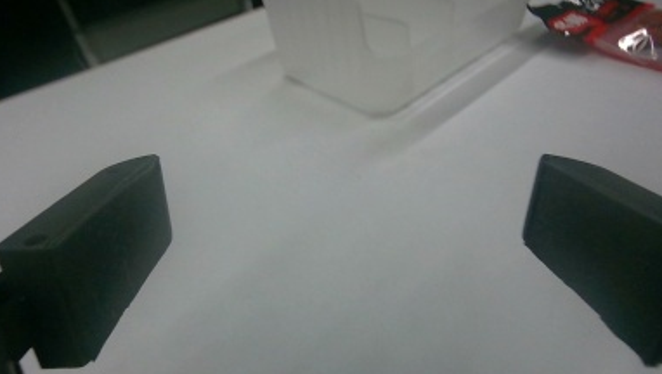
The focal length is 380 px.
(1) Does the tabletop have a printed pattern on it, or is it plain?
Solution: The tabletop is plain, with only soft shadows across it.
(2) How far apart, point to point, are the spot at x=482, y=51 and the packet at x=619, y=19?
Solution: 12.5 cm
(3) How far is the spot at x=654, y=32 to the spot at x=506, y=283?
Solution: 29.7 cm
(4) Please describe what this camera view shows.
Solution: The view looks across a pale, mostly empty tabletop, with two dark gripper fingers reaching in from the left and right. A whitish, translucent plastic container stands at the top of the view, and a shiny red and black packet lies in the top right corner. The area beyond the table at the top left is dark.
